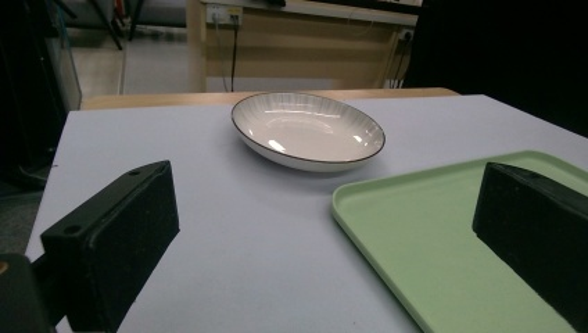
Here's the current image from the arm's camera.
From the viewpoint of this photo, the spot at pixel (560, 143) is 20.2 in away.
Between the spot at pixel (197, 174) and the spot at pixel (307, 140), the one more in the foreground is the spot at pixel (197, 174).
The distance of the spot at pixel (232, 274) from the spot at pixel (307, 140) is about 8.2 in.
The depth of the spot at pixel (541, 101) is 35.1 in.
